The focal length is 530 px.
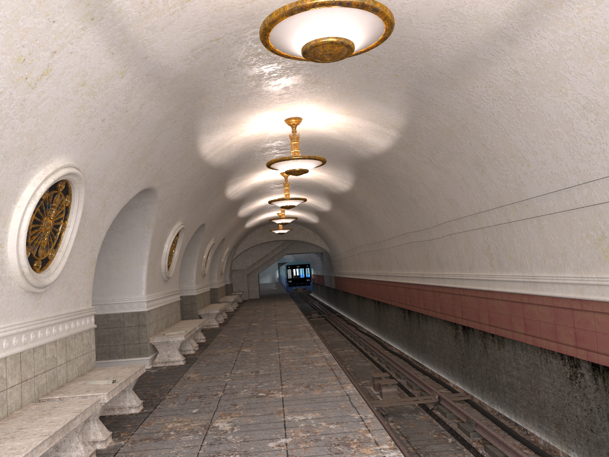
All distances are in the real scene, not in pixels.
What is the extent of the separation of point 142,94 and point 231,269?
23086mm

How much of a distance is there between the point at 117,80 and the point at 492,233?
564cm

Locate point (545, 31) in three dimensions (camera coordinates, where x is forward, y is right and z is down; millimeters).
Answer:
(4401, 2007, -1645)

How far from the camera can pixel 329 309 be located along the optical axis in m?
30.9

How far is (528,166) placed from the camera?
20.2ft

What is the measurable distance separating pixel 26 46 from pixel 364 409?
4468 mm

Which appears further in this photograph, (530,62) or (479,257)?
(479,257)

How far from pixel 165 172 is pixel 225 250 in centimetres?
1447

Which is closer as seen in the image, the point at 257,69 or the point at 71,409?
the point at 71,409

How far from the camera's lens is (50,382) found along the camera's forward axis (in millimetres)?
5069

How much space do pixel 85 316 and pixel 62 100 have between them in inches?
112

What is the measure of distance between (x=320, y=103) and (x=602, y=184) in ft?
13.9

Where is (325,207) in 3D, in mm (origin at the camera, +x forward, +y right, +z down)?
(18642, 746, -746)

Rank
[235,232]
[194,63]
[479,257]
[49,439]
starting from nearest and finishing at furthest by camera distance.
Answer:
1. [49,439]
2. [194,63]
3. [479,257]
4. [235,232]

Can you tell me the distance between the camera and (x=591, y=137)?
4.91 metres

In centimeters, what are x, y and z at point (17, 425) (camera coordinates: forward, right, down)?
(392, -213, 146)

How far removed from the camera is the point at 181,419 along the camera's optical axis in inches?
222

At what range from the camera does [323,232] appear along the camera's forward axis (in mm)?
25373

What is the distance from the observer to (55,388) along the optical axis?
518cm

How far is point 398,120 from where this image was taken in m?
7.86

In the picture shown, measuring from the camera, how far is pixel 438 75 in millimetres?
6033

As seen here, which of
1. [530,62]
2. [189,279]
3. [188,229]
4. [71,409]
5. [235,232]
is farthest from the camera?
[235,232]

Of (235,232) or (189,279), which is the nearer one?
(189,279)
